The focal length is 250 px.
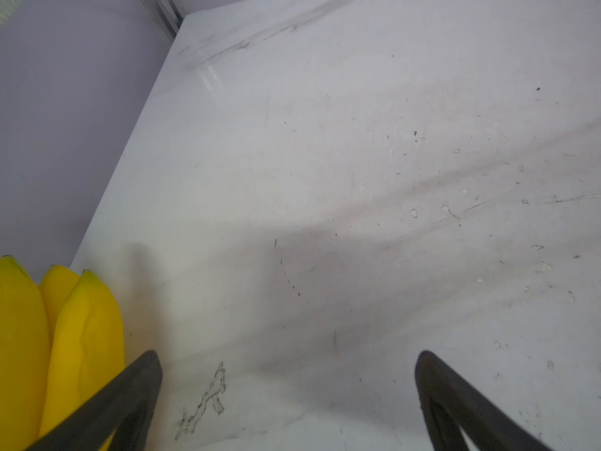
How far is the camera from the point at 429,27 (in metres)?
0.230

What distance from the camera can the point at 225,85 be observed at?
0.275 m

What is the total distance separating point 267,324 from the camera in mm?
168

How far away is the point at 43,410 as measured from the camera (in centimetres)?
12.4

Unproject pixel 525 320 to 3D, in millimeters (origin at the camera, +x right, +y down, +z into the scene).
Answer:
(116, 46, 137)

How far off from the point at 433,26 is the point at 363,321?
0.244 m

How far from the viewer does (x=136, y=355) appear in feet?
0.600

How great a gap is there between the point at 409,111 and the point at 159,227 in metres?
0.230

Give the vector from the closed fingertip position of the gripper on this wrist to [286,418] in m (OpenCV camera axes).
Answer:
(-0.003, 0.053, 0.051)

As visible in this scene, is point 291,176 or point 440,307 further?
point 291,176

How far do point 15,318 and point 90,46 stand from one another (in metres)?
0.280

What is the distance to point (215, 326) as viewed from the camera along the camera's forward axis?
176 mm

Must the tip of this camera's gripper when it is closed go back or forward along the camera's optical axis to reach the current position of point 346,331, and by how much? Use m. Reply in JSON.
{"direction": "forward", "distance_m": 0.060}

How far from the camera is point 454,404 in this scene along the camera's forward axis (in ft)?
0.247

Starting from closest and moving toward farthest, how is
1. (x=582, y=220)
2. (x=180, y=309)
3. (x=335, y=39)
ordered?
(x=582, y=220), (x=180, y=309), (x=335, y=39)

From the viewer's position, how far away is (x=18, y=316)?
143 mm

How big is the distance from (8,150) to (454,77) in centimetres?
38.2

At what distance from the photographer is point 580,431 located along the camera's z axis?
11.8 cm

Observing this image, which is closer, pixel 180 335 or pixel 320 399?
pixel 320 399

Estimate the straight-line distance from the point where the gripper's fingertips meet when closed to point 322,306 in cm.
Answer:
7.2

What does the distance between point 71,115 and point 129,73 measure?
93 mm

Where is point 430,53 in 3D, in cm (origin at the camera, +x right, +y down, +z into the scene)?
(10.9, -13.6, 21.8)

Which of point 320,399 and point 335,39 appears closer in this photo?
point 320,399

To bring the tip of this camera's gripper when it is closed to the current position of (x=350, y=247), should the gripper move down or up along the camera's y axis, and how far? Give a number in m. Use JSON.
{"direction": "up", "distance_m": 0.036}

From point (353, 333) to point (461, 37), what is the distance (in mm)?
239

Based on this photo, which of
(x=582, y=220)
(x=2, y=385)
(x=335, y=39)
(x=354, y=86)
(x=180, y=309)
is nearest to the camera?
(x=2, y=385)

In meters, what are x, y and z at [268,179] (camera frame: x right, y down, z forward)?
(-0.028, -0.036, 0.212)
